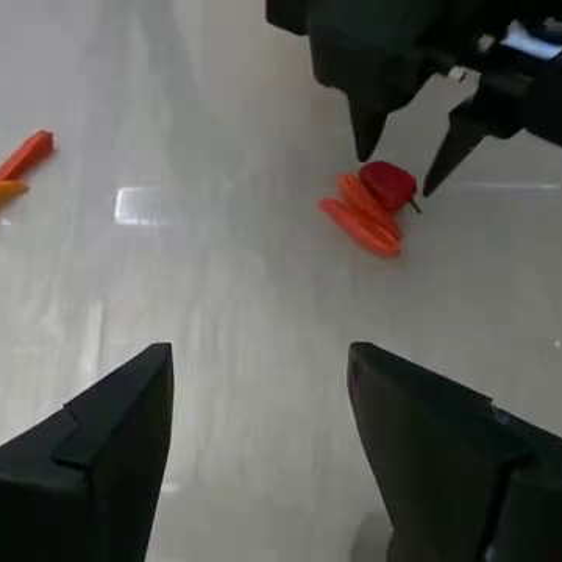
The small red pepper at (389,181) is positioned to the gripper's right.
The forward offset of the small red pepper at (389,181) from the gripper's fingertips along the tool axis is 23 centimetres.
